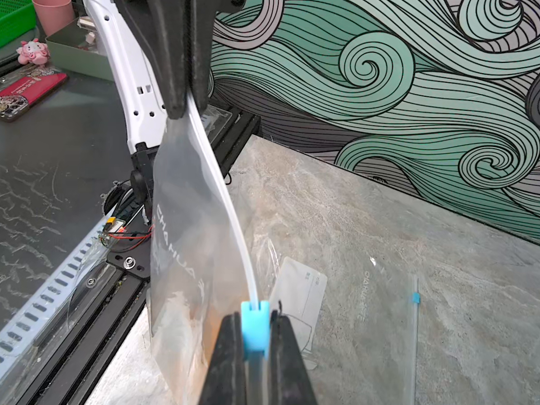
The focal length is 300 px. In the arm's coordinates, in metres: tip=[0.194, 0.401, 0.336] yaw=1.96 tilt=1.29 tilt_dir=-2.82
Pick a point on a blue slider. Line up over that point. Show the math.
Blue slider: pixel (254, 327)
Going straight down, the gripper lands at: (264, 333)
Gap right in the image ≈ -0.004 m
Gap up in the image ≈ -0.001 m
Image right, in the arm's axes = (cos(yaw), sin(yaw)) = (cos(1.96), sin(1.96)) = (-0.379, 0.925)
Image up, in the arm's axes = (-sin(yaw), cos(yaw)) = (-0.925, -0.379)
Move = gap right × image right + gap up × image up = -0.004 × (-0.379, 0.925) + (-0.001) × (-0.925, -0.379) = (0.002, -0.003) m
Target = tip + move = (0.194, 0.401) + (0.002, -0.003) = (0.196, 0.398) m
Distance to move = √(0.002² + (-0.003)²) = 0.004 m
Already lined up (within 0.02 m)? 0.004 < 0.02, so yes
